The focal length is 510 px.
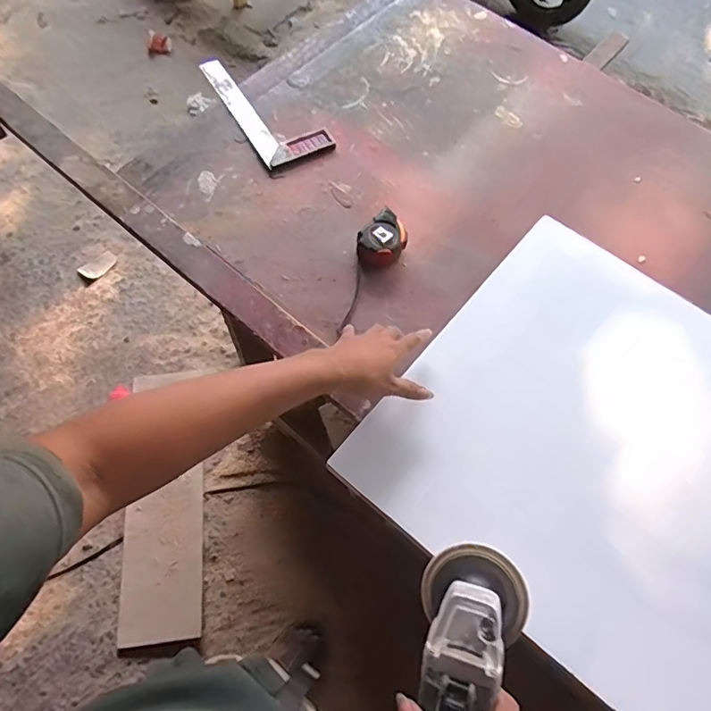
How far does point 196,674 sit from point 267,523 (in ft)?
3.422

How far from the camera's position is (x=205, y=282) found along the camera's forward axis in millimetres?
719

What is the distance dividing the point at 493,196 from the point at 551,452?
42.3 cm

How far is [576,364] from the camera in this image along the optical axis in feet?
2.441

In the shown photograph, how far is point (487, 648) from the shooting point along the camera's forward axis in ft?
1.435

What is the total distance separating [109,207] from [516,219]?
639 millimetres

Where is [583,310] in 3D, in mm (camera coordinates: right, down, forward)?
(342, -68, 762)

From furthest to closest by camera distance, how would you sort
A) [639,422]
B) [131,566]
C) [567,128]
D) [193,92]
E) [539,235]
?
[193,92] → [131,566] → [567,128] → [539,235] → [639,422]

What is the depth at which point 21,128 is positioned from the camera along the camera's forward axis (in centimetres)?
84.4

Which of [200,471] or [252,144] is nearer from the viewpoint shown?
[252,144]

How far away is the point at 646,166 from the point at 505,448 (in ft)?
1.890

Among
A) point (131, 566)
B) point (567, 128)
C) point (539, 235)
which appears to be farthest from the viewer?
point (131, 566)

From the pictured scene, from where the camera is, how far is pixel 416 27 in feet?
3.362

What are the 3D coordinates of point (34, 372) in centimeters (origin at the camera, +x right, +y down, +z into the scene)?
(-104.7, 5.7, 166.1)

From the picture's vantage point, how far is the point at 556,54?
1.017 metres

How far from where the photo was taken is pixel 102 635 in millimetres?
1340

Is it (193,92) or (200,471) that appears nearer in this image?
(200,471)

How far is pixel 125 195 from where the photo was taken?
801 millimetres

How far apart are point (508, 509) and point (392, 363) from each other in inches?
12.51

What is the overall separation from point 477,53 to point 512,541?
2.964ft

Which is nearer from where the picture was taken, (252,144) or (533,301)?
(533,301)

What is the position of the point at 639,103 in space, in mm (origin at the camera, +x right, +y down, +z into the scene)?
(531, -472, 953)

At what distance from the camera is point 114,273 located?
1803 millimetres
